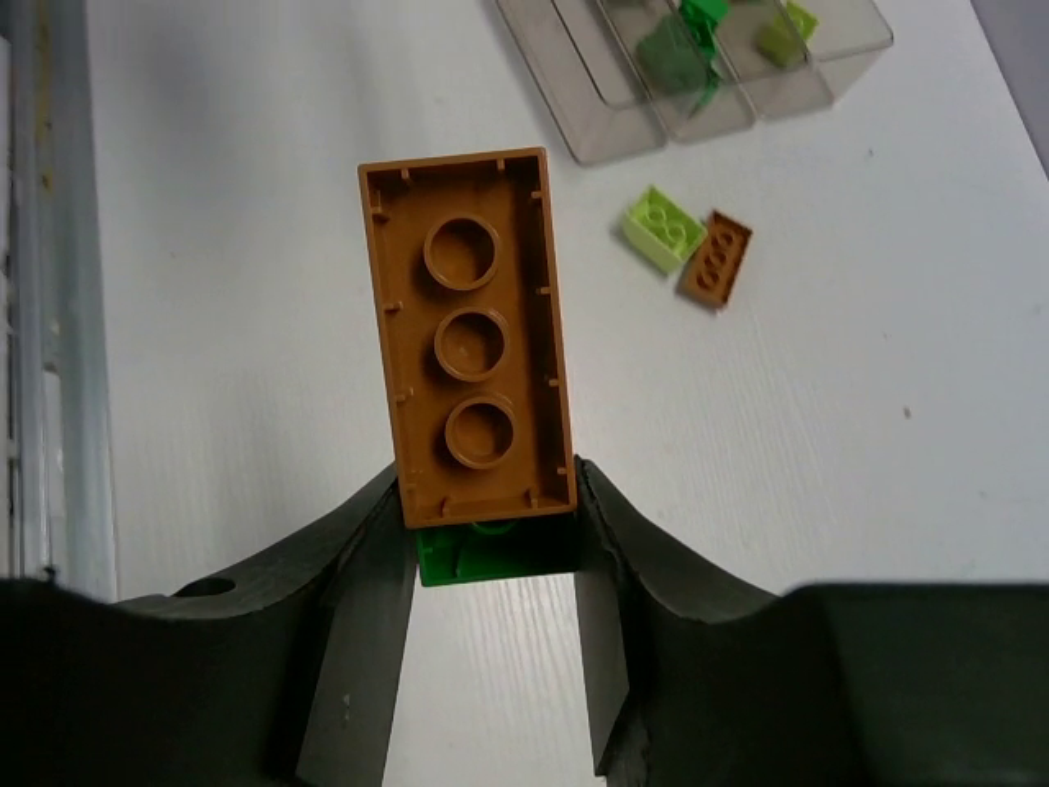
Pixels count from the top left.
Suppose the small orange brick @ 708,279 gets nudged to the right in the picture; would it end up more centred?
no

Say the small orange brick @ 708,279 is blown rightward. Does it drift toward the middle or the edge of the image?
the edge

